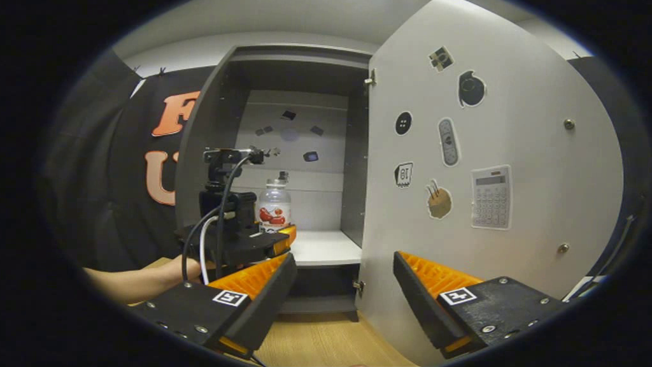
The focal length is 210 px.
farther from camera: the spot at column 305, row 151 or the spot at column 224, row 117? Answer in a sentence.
Between the spot at column 305, row 151 and the spot at column 224, row 117, the greater distance from the camera belongs to the spot at column 305, row 151.
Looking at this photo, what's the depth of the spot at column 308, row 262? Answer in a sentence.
Looking through the camera, the spot at column 308, row 262 is about 43.8 centimetres away.
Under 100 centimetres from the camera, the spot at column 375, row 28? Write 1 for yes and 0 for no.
0
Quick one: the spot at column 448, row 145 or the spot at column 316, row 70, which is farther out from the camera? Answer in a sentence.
Of the spot at column 316, row 70 and the spot at column 448, row 145, the more distant from the viewpoint is the spot at column 316, row 70.
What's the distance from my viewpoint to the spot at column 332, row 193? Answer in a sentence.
The distance from the camera to the spot at column 332, row 193 is 75.8 centimetres.
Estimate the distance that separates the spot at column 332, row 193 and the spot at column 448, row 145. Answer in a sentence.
A straight line from the spot at column 332, row 193 to the spot at column 448, row 145 would be 59.5 centimetres long.
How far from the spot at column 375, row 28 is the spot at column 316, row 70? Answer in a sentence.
The direct distance between the spot at column 316, row 70 and the spot at column 375, row 28 works out to 188.8 centimetres.
